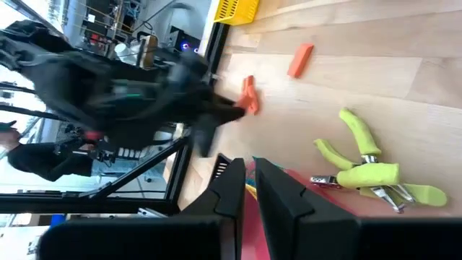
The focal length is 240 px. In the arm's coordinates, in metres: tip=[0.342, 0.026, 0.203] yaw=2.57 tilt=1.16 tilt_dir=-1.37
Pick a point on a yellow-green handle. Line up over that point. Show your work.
Yellow-green handle: at (358, 127)
Going straight down, the gripper lands at: (430, 190)
Error right in the image ≈ -0.051 m
Error up in the image ≈ 0.075 m
Image right, in the arm's axes = (cos(yaw), sin(yaw)) = (cos(2.57), sin(2.57)) = (-0.841, 0.541)
Image up, in the arm's axes = (-sin(yaw), cos(yaw)) = (-0.541, -0.841)
Move = error right × image right + error up × image up = -0.051 × (-0.841, 0.541) + 0.075 × (-0.541, -0.841) = (0.002, -0.091) m
New position = tip + move = (0.342, 0.026) + (0.002, -0.091) = (0.344, -0.065) m
Length of the move = √(0.002² + (-0.091)²) = 0.091 m
Lined up already (within 0.02 m)? 0.091 ≥ 0.02, so no
